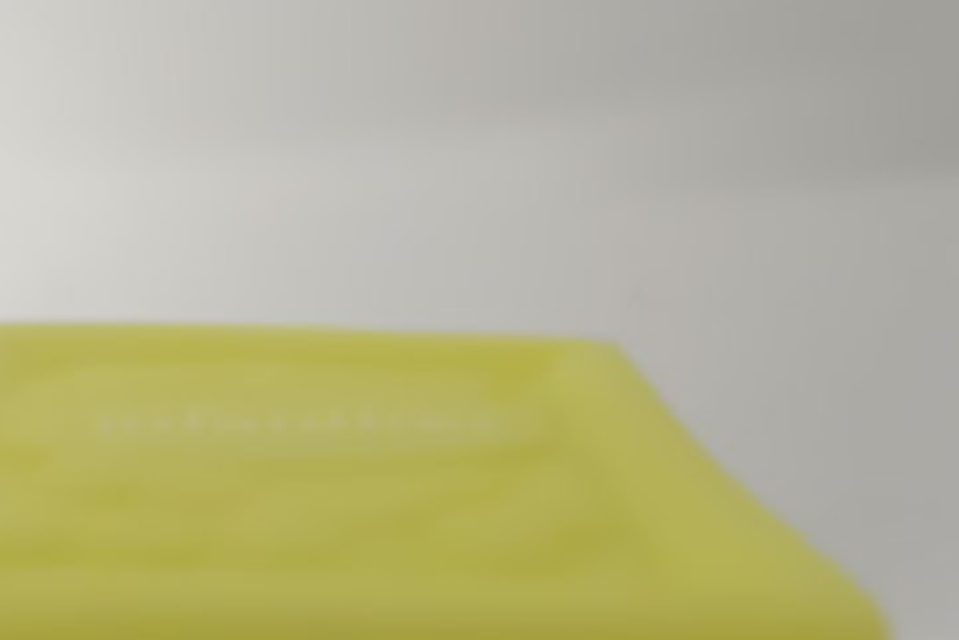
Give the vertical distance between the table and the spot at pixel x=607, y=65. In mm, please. 0 mm.
